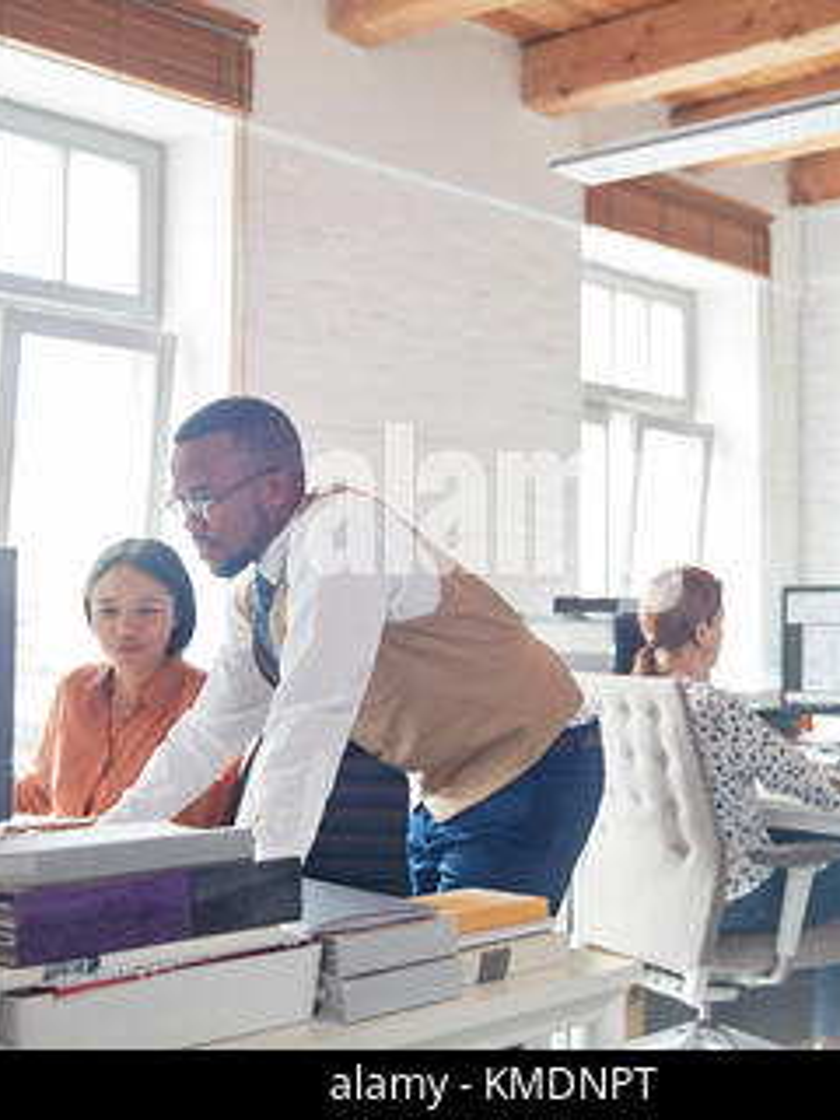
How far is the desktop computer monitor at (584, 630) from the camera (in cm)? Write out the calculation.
Edges: (531, 627), (641, 634)
True span ≈ 32.0 cm
Apparent span = √((641 − 531)² + (634 − 627)²) = 110 px
Focal length ≈ 1410 px
Distance = focal length × true span / apparent span = 1410 × 32.0 / 110 = 410.2 cm
